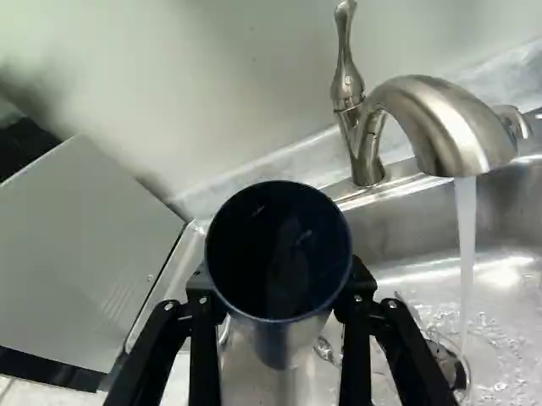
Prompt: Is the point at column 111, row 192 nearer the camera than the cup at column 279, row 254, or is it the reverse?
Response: The cup at column 279, row 254.

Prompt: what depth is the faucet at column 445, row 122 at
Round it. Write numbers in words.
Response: Thirteen centimetres.

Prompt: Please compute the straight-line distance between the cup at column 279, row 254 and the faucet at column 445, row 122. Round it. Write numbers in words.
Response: Fifteen centimetres.

